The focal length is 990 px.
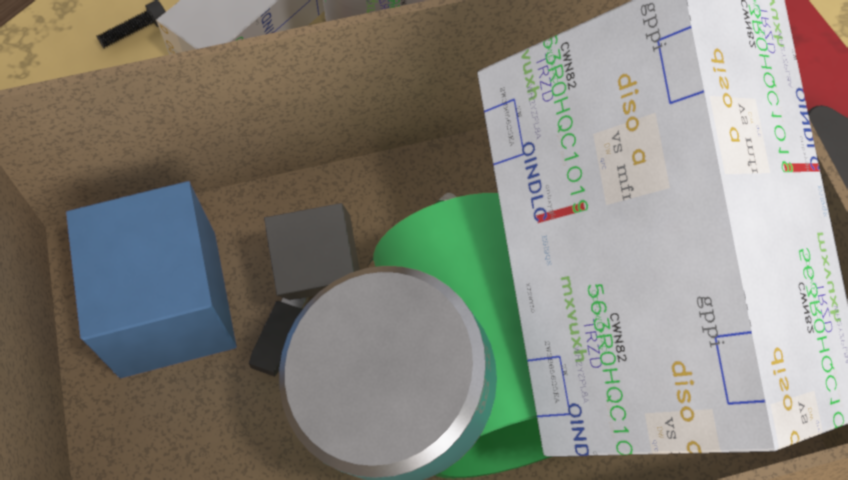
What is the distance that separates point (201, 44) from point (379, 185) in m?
0.13

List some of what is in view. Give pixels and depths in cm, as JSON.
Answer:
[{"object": "plug", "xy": [275, 336], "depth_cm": 52.0}, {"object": "block", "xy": [149, 280], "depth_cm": 48.0}]

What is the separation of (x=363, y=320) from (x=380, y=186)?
186 mm

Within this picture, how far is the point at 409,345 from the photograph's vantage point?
0.39m

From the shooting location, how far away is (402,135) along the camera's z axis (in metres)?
0.57

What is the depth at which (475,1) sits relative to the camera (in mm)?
487

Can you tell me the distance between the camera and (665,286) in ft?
1.13

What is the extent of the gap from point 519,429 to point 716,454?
0.338 feet

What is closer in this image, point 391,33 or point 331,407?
point 331,407

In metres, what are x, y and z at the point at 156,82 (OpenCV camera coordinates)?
(-0.129, -0.076, 0.477)

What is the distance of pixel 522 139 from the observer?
39.3 cm

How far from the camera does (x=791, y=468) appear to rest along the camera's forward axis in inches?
14.87

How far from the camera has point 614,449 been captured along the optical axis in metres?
0.37

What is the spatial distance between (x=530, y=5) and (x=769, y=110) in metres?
0.18

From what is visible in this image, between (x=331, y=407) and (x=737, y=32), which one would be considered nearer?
(x=737, y=32)

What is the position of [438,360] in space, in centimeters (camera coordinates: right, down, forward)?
(0.6, 4.7, 38.4)

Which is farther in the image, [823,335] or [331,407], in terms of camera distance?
[331,407]

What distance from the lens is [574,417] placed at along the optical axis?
0.38m
